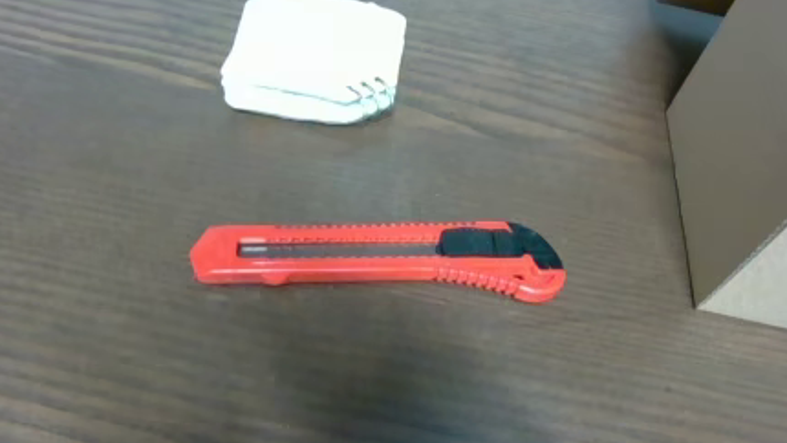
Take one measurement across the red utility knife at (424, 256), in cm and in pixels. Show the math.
True size ≈ 14.4 cm
Edges: (197, 243), (560, 264)
Size in the image = √((560 - 197)² + (264 - 243)²) = 364 px
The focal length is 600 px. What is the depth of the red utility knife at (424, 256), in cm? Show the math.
Depth = focal length · true size / size in the image = 600 · 14.4 / 364 = 23.7 cm
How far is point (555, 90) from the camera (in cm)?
32.6
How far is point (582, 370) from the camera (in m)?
0.229
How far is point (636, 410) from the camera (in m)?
0.223
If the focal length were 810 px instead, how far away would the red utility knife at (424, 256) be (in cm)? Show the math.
Depth = focal length · true size / size in the image = 810 · 14.4 / 364 = 32.0 cm
